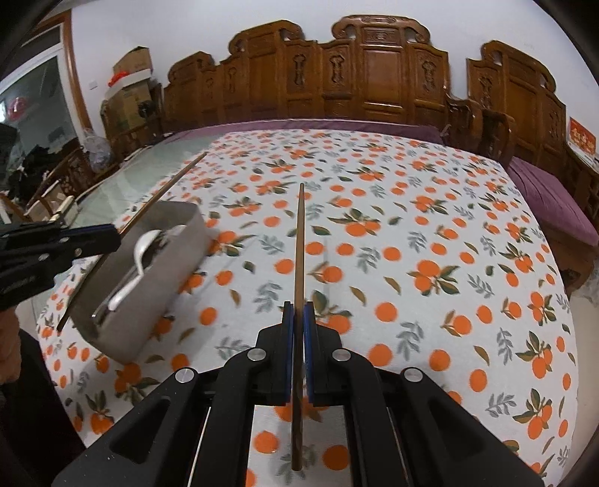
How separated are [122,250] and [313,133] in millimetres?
526

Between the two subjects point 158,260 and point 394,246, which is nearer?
point 158,260

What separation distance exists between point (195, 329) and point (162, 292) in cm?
5.6

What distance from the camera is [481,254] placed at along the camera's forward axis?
219 millimetres

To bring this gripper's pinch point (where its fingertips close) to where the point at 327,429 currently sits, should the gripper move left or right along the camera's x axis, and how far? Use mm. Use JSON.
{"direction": "right", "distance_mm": 20}

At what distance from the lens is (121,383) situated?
0.515ft

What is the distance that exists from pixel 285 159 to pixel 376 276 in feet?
1.077

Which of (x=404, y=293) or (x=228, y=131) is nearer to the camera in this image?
(x=404, y=293)

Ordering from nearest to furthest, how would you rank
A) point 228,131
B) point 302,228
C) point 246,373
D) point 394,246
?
point 246,373, point 302,228, point 394,246, point 228,131

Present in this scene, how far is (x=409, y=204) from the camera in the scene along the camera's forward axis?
0.299 m

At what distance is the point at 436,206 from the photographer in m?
0.290

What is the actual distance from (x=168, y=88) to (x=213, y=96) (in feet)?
1.937

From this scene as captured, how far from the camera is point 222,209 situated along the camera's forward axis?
34.2 cm

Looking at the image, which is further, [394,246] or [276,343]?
[394,246]

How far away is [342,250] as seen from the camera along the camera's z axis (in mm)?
252

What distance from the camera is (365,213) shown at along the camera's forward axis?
11.54 inches

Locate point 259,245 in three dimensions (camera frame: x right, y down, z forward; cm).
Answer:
(-4.7, -0.9, 27.4)

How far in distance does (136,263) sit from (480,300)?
436 millimetres

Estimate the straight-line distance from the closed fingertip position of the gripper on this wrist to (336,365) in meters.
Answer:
0.062

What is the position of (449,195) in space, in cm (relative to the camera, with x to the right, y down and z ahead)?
(24.7, -9.3, 30.8)

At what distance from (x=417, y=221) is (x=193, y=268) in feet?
0.945

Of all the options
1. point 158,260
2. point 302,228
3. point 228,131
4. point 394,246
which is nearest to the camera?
point 302,228

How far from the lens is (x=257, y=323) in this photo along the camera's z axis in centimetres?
20.1

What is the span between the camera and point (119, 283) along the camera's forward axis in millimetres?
253

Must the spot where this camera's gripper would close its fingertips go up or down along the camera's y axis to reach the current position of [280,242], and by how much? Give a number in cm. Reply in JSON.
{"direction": "up", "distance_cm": 4.8}

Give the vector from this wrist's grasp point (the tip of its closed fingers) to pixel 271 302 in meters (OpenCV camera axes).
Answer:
(-0.026, 0.011, 0.087)

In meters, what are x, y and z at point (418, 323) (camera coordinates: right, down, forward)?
(0.108, 0.063, 0.179)
